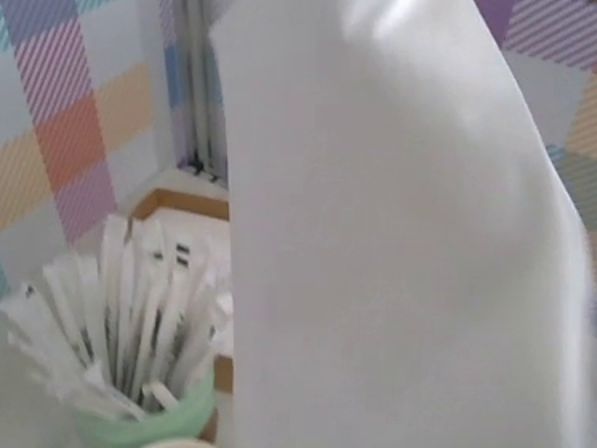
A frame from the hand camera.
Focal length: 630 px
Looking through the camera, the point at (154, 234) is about 0.44 meters away.
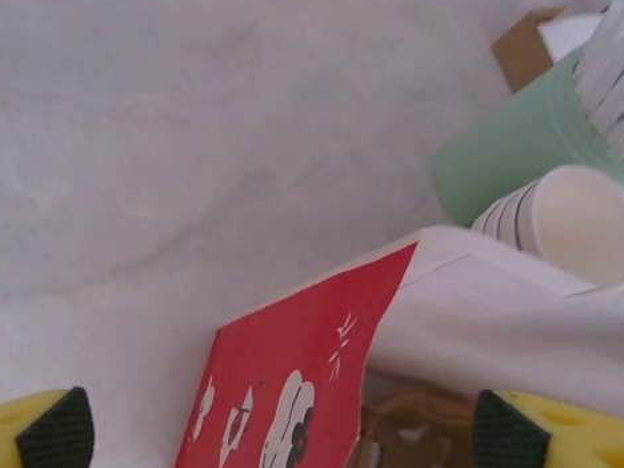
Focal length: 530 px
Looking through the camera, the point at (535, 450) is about 0.08 meters away.
